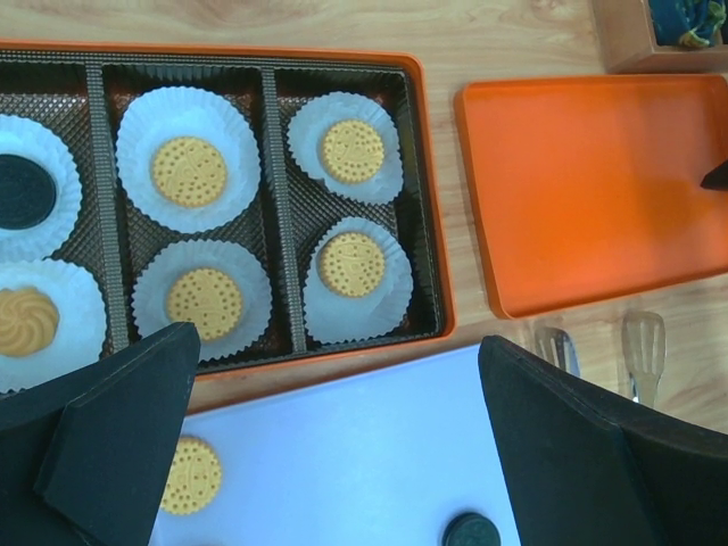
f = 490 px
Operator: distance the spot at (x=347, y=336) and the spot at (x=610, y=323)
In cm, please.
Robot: About 26.0 cm, straight-line.
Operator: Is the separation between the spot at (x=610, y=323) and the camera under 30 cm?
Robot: no
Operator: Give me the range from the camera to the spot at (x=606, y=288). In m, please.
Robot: 0.460 m, roughly.
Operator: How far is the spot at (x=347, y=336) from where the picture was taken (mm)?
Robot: The depth is 350 mm.
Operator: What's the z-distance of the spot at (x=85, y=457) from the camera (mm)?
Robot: Roughly 83 mm.
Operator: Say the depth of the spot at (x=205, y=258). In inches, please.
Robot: It's roughly 12.5 in from the lens.
